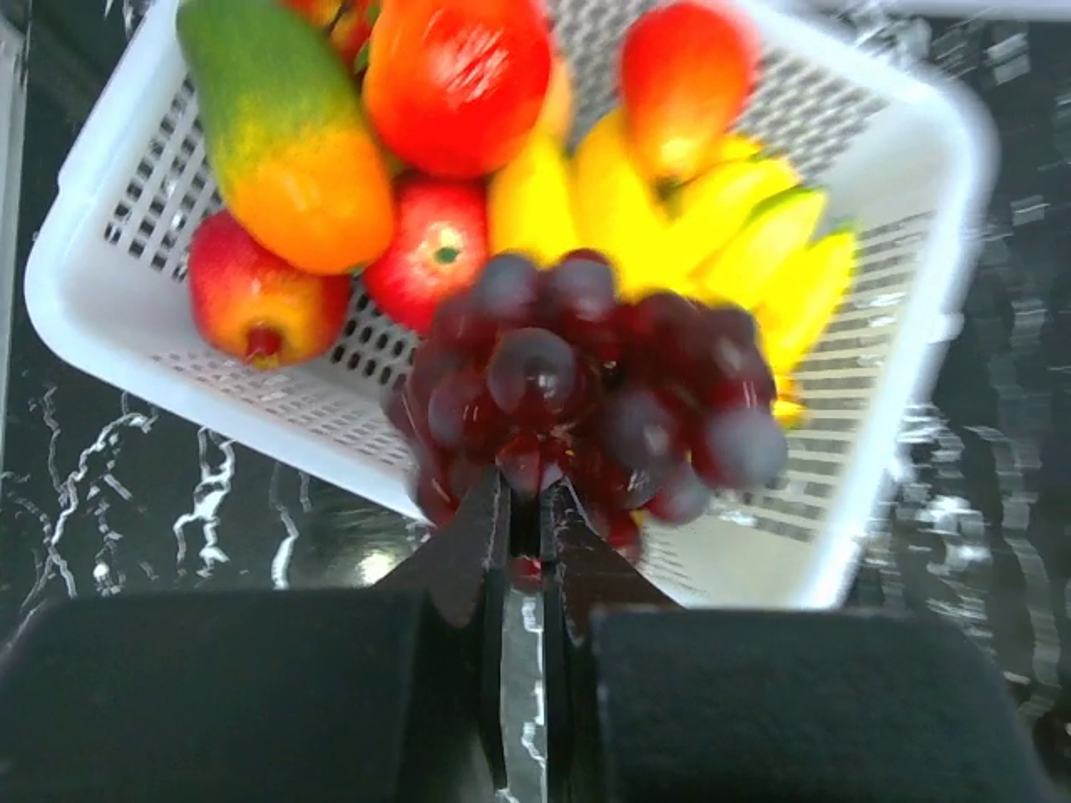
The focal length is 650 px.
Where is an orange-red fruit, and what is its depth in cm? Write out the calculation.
Pixel: (690, 54)
Edge pixels: (621, 91), (750, 91)
Apparent span = 750 - 621 = 129 px
True span ≈ 5.4 cm
Distance = focal length · true span / apparent span = 650 · 5.4 / 129 = 27.2 cm
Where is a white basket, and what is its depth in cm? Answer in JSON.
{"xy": [894, 141], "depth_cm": 30.6}
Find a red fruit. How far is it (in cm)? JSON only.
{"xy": [270, 313], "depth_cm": 28.3}
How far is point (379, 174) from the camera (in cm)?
26.0
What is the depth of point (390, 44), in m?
0.231
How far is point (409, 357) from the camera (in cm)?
35.6
